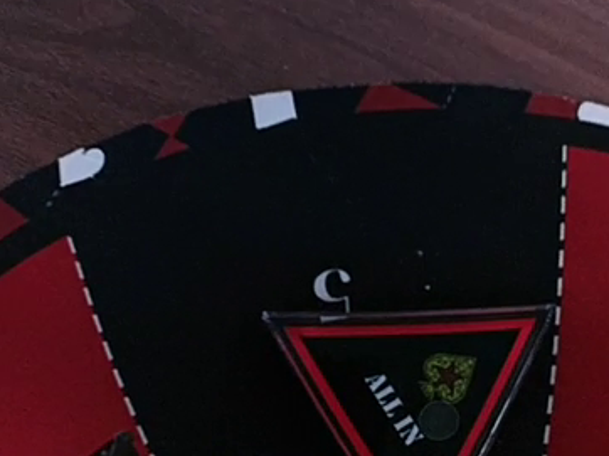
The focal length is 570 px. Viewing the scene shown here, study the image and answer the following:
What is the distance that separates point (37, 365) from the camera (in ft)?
0.458

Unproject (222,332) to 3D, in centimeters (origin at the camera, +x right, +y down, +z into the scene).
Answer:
(-2.0, 2.6, 13.9)

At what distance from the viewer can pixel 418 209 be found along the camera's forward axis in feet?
0.473

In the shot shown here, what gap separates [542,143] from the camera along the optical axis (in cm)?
14.7

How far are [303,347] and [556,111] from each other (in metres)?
0.095

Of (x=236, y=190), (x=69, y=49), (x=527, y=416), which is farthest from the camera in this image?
(x=69, y=49)

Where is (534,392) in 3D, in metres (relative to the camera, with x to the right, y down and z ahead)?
(0.055, 0.042, 0.129)

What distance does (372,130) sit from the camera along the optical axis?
0.496 ft

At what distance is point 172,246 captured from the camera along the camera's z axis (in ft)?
0.480

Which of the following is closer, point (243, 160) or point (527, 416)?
point (527, 416)

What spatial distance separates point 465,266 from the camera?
0.456 feet

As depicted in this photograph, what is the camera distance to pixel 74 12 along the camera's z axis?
0.175m

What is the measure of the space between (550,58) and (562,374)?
0.309ft

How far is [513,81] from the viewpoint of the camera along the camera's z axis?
0.155 metres

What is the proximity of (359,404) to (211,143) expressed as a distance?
7.8 centimetres

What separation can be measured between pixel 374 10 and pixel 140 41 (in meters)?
0.074

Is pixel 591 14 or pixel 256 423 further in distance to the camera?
pixel 591 14

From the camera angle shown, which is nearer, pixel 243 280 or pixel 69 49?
pixel 243 280

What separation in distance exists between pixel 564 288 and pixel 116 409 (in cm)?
11.8

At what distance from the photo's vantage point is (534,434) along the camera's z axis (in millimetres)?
126

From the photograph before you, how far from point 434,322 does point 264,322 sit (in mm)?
41

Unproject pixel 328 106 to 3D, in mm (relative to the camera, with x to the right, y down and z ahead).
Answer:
(7, -33, 154)

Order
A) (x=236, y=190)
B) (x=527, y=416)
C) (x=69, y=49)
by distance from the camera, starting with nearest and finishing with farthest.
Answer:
(x=527, y=416)
(x=236, y=190)
(x=69, y=49)
